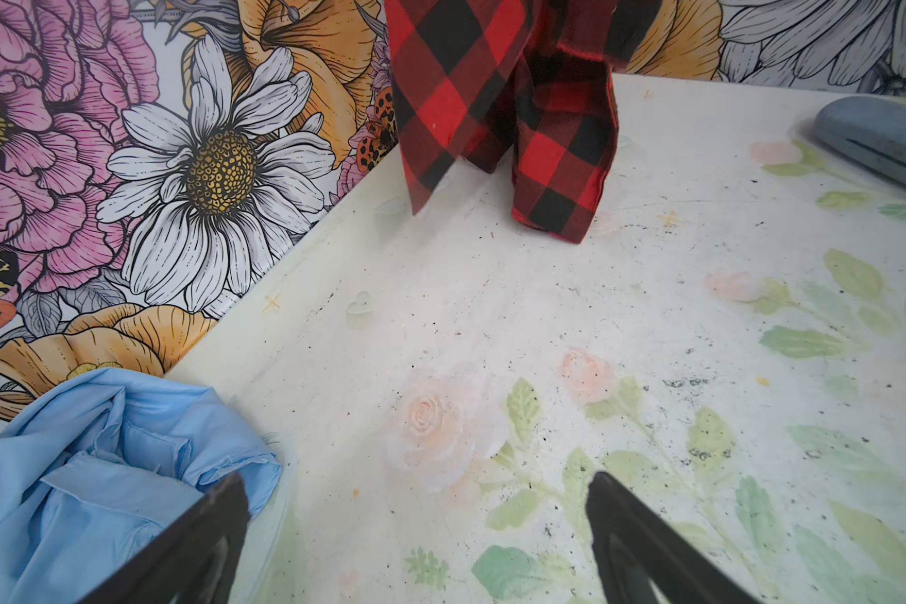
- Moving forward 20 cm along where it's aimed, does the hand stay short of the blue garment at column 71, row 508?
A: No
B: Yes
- A
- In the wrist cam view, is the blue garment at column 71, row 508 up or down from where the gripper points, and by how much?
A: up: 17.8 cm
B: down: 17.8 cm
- B
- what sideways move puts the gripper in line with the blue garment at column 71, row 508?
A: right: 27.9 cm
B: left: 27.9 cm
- B
